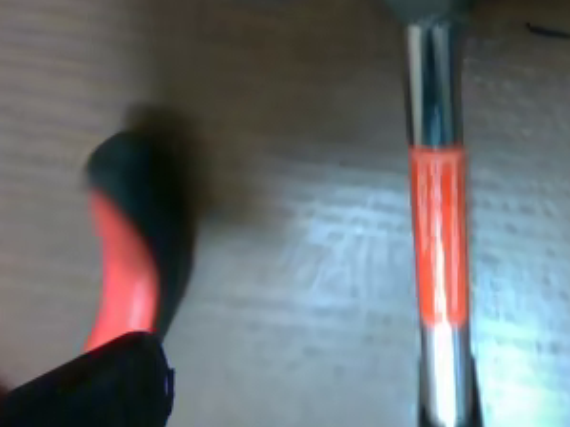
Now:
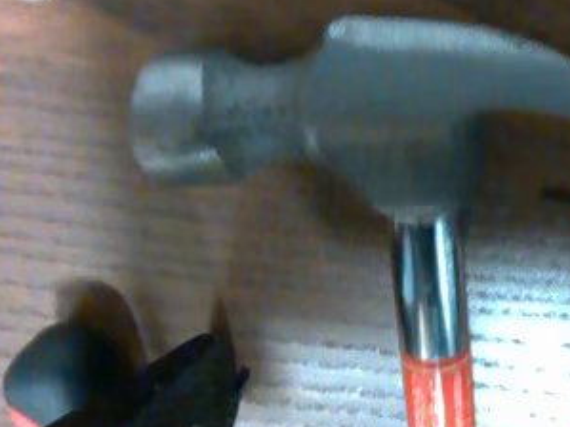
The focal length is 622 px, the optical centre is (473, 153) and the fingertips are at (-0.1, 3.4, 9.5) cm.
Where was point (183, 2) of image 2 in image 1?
out of view
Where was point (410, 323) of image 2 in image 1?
[416, 117]
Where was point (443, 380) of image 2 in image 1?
[442, 167]
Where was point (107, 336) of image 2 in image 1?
[162, 150]
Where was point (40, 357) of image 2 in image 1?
[113, 154]
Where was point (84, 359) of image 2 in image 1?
[146, 163]
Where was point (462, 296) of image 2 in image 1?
[457, 100]
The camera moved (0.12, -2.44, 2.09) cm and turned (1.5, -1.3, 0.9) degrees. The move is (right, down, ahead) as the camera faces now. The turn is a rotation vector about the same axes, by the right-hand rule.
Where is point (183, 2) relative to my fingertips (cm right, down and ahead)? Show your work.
Same point in image 1: out of view, so can't triangulate
Depth by eye ≈ 7.8 cm
Right of the camera = (x − centre x) × depth / focal length = (183 − 473) × 7.8 / 622 = -3.6 cm
Down from the camera = (y − centre y) × depth / focal length = (2 − 153) × 7.8 / 622 = -1.9 cm
Offset = (right, down, depth) − fingertips = (-3.6, -1.9, 7.8) − (-0.1, 3.4, 9.5) = (-3.5, -5.3, -1.7) cm
Between the fingers? no
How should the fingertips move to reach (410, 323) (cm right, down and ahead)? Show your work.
Same point in image 1: (416, 117)
Lens distortion: small
Without the rotation = (416, 117) rotated by (-1.5, 1.3, -0.9) degrees = (430, 134)
Parallax in y = 134 − 323 = -189 px
Pixels from centre = 134 − 153 = -19 px
Depth = (focal length × move down − pixels from centre × move ahead) / parallax = (622 × (-2.44) − (-19) × 2.09) / (-189) = (-1517.68 − (-39.71)) / (-189) = -1477.97 / (-189) = 7.8 cm
Right of the camera = (x − centre x) × depth / focal length = (410 − 473) × 7.8 / 622 = -0.8 cm
Down from the camera = (y − centre y) × depth / focal length = (323 − 153) × 7.8 / 622 = 2.1 cm
Offset = (right, down, depth) − fingertips = (-0.8, 2.1, 7.8) − (-0.1, 3.4, 9.5) = (-0.7, -1.3, -1.7) cm
Between the fingers? no
